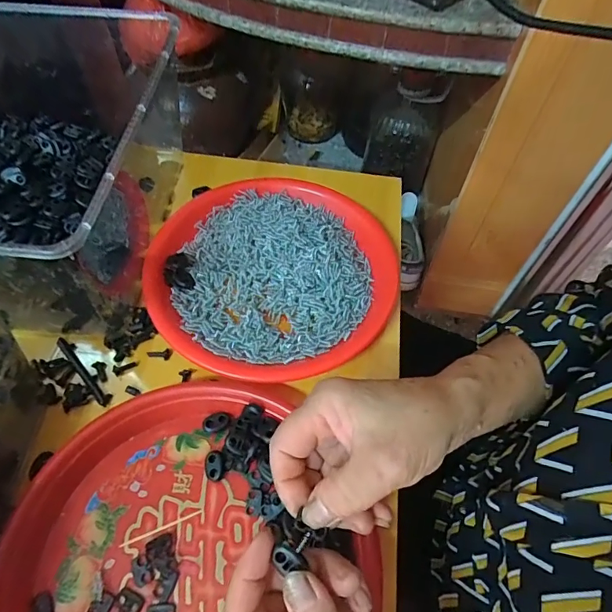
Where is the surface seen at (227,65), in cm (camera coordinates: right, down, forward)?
(-18.6, -57.4, 104.6)

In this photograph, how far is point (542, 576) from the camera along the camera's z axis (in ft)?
0.692

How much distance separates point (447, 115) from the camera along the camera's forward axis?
91.7 centimetres

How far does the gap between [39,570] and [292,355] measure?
227 mm

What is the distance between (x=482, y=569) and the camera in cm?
29.7

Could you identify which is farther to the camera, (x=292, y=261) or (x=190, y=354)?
(x=292, y=261)

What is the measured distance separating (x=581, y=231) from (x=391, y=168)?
47.3 cm

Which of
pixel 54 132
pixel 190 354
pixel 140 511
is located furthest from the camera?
pixel 54 132

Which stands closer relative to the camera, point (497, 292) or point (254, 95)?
point (497, 292)

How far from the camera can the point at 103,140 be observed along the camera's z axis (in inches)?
18.84

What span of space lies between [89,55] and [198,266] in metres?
0.829

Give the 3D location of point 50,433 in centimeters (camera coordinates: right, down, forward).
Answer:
(-20.0, 10.0, 34.4)

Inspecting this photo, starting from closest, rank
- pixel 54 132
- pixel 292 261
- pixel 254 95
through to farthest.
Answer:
pixel 292 261 → pixel 54 132 → pixel 254 95

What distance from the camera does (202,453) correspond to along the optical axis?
0.333 metres

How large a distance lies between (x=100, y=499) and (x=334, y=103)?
1.059m

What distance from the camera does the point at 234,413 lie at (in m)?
0.349

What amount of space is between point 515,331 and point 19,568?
1.207 feet

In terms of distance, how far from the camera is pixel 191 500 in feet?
1.036

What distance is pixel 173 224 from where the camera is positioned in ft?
1.428

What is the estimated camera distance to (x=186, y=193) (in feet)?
1.614

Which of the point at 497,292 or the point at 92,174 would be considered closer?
the point at 92,174

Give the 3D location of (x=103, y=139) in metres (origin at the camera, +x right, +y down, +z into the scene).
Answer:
(-0.222, -0.183, 0.480)

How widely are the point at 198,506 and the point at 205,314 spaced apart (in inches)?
6.22
